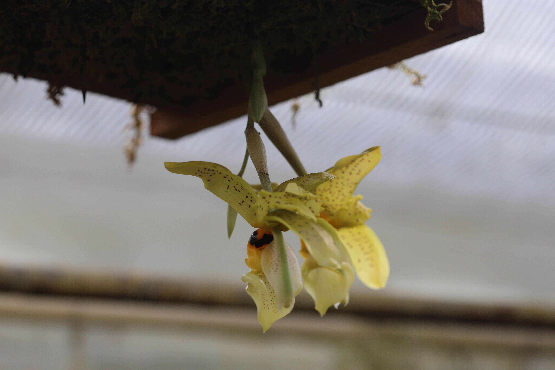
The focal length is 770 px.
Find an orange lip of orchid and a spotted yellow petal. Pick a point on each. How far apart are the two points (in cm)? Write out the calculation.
Orange lip of orchid: pixel (257, 247), depth: about 49.5 cm
Spotted yellow petal: pixel (221, 185), depth: about 50.1 cm
Difference across the image: about 4.7 cm
Depth difference = 50.1 - 49.5 = 0.6 cm
Straight-line distance = sqrt(difference across the image^2 + depth difference^2) = sqrt(4.7^2 + 0.6^2) = 4.7 cm
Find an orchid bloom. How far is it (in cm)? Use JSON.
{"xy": [269, 238], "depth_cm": 49.4}
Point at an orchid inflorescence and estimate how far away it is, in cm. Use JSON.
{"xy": [299, 215], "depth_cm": 48.6}
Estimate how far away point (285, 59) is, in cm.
67.0
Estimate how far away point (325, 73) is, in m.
0.65
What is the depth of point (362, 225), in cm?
58.6
